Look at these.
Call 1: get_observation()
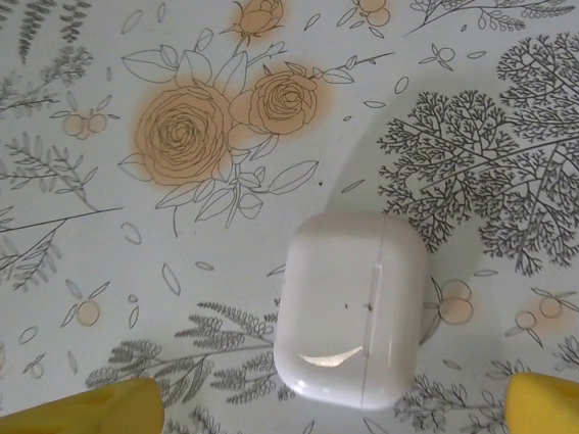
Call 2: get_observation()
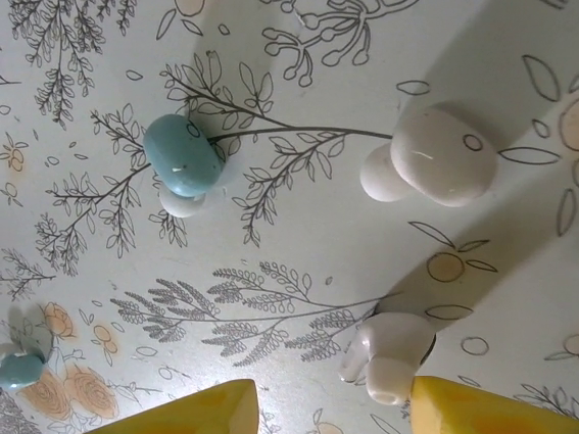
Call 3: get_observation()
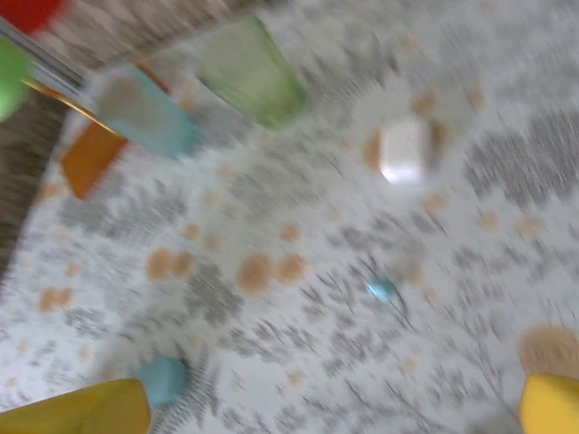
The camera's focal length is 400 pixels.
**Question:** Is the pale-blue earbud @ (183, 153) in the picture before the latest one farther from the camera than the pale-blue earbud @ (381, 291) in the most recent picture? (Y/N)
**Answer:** N.

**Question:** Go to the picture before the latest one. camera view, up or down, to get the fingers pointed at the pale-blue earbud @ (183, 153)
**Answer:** Up.

